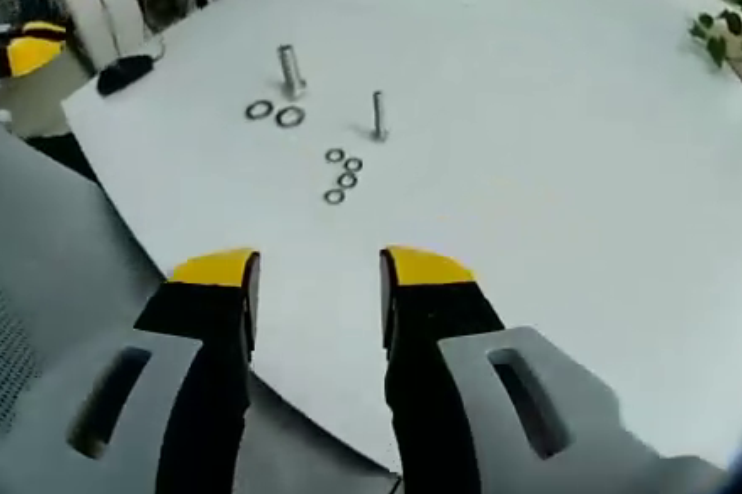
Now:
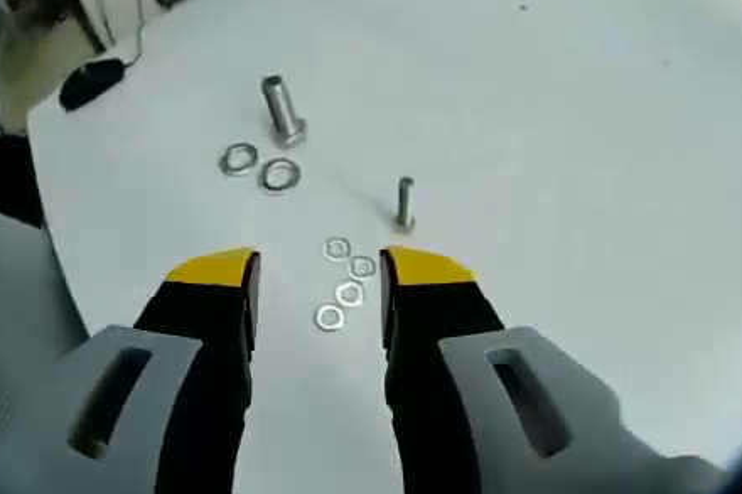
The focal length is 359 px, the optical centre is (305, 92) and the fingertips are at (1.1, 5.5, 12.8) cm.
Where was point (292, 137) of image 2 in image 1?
[298, 91]
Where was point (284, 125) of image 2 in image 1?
[292, 82]
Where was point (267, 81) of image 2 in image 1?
[281, 48]
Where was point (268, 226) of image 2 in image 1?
[281, 153]
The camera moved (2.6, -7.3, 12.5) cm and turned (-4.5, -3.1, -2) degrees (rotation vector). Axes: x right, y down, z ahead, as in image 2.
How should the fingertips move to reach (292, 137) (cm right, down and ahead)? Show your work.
In image 1: (298, 91)
Lens distortion: small
With the camera's turn undone = (298, 91) rotated by (4.5, 3.1, 2) degrees = (318, 63)
Shift in y = 63 - 137 = -74 px
Pixels from centre = 63 - 92 = -29 px
Depth = (focal length · move down - pixels from centre · move ahead) / shift = (359 · (-7.3) - (-29) · 12.5) / (-74) = (-2620.7 - (-362.5)) / (-74) = -2258.2 / (-74) = 30.5 cm
Right of the camera = (x - centre x) · depth / focal length = (292 - 305) · 30.5 / 359 = -1.1 cm
Down from the camera = (y - centre y) · depth / focal length = (137 - 92) · 30.5 / 359 = 3.8 cm
From the fingertips = (right, down, depth) - fingertips = (-1.1, 3.8, 30.5) - (1.1, 5.5, 12.8) = (-2.2, -1.7, 17.7) cm
If I closed now, would that point be between the fingertips? no
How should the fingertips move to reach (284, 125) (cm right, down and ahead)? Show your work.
In image 1: (292, 82)
Lens distortion: small
With the camera's turn undone = (292, 82) rotated by (4.5, 3.1, 2) degrees = (312, 54)
Shift in y = 54 - 125 = -71 px
Pixels from centre = 54 - 92 = -38 px
Depth = (focal length · move down - pixels from centre · move ahead) / shift = (359 · (-7.3) - (-38) · 12.5) / (-71) = (-2620.7 - (-475)) / (-71) = -2145.7 / (-71) = 30.2 cm
Right of the camera = (x - centre x) · depth / focal length = (284 - 305) · 30.2 / 359 = -1.8 cm
Down from the camera = (y - centre y) · depth / focal length = (125 - 92) · 30.2 / 359 = 2.8 cm
From the fingertips = (right, down, depth) - fingertips = (-1.8, 2.8, 30.2) - (1.1, 5.5, 12.8) = (-2.9, -2.7, 17.4) cm
If I closed now, would that point be between the fingertips? no
